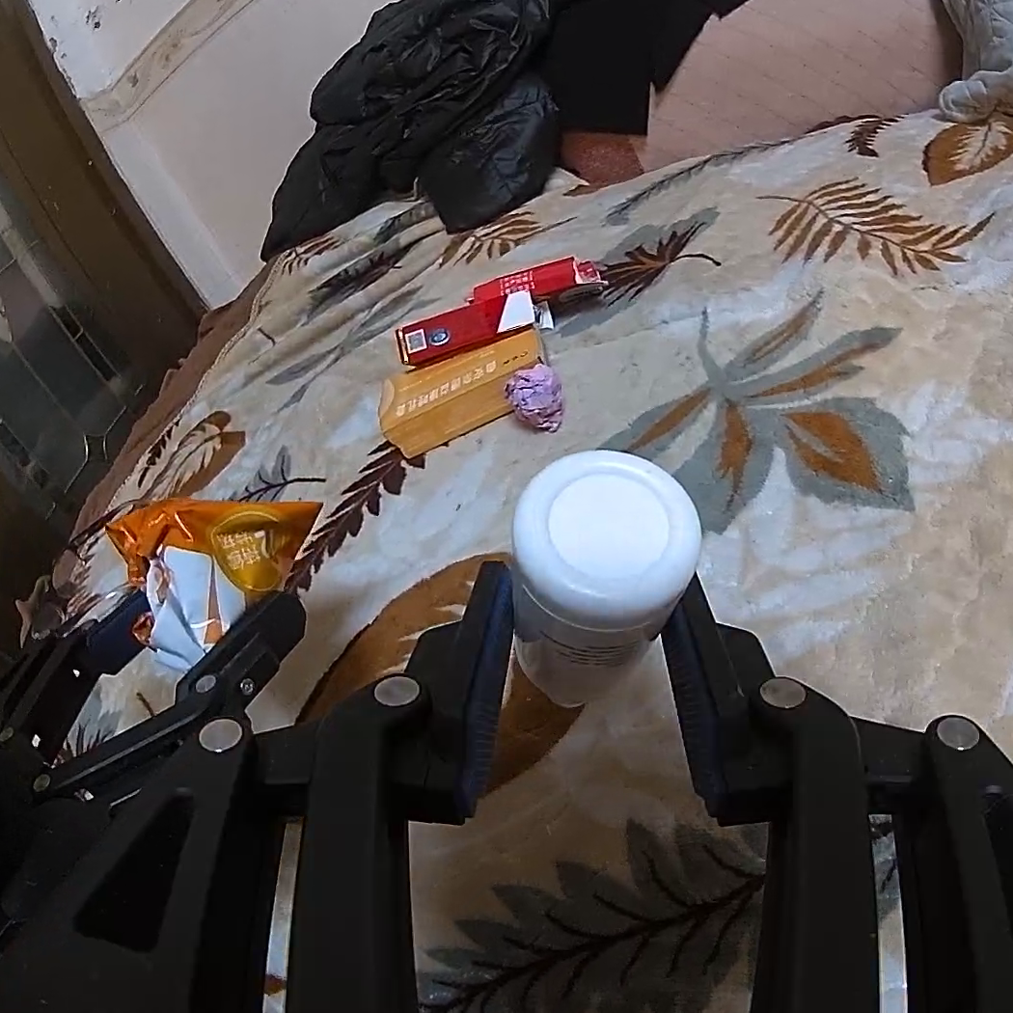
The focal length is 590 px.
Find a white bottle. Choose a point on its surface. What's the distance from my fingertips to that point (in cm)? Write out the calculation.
Where the fingertips would meet: at (586, 589), depth ≈ 12.9 cm
White bottle: at (605, 532), depth ≈ 9.8 cm
Forward = object depth - fingertip depth = 9.8 - 12.9 = -3.1 cm
Right of the fingertips ≈ 0.3 cm
Down from the fingertips ≈ -1.9 cm
Straight-line distance = √(forward² + right² + down²) = √((-3.1)² + 0.3² + (-1.9)²) = 3.6 cm
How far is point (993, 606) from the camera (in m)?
0.149
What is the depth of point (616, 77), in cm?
56.1
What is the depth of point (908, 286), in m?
0.279
